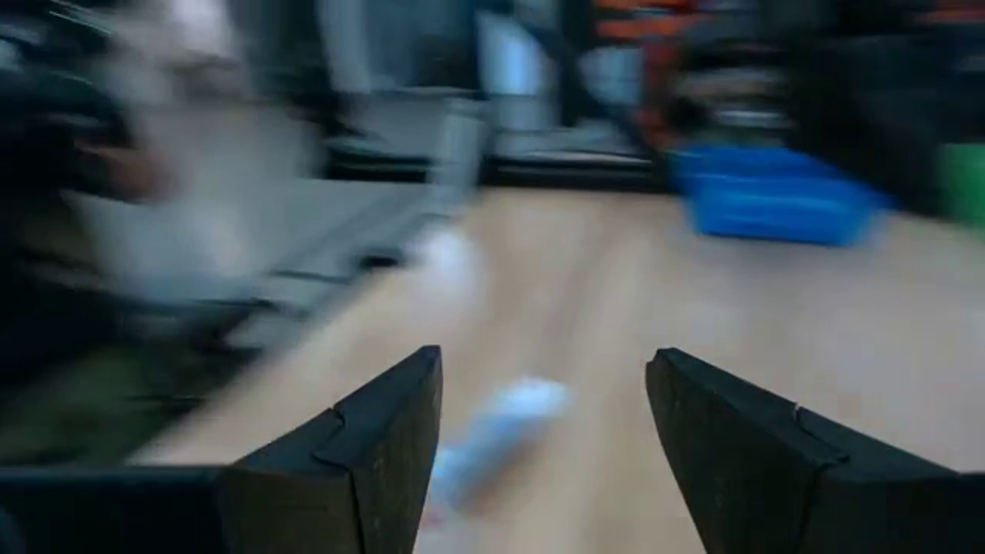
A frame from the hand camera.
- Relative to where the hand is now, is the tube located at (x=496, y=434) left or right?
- left
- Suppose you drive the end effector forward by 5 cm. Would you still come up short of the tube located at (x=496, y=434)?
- yes
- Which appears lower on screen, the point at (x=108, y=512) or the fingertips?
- the point at (x=108, y=512)
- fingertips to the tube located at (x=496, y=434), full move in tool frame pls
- 1.1 cm to the left, 9.3 cm down and 9.8 cm forward
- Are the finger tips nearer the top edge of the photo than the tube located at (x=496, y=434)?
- yes
